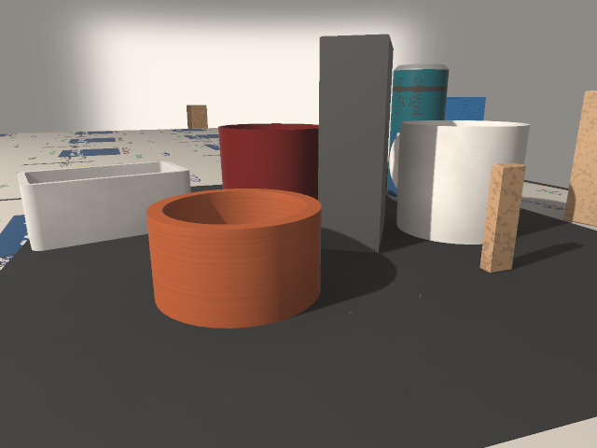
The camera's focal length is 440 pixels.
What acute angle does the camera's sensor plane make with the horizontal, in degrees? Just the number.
74
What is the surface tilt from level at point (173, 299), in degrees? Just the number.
90
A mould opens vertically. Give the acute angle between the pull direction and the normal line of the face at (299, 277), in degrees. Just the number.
90
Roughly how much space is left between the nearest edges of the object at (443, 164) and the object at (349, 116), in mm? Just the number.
8
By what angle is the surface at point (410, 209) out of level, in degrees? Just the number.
87
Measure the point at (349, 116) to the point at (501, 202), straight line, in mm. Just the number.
106
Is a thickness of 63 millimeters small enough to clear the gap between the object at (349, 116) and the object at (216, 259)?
no
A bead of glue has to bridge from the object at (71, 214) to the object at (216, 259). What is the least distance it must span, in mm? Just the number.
88
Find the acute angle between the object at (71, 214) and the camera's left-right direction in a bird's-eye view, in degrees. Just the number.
33
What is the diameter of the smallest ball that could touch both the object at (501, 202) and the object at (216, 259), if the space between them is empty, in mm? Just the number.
104
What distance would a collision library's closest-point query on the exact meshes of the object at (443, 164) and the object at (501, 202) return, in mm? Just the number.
40
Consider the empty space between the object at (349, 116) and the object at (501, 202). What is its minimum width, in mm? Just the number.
65
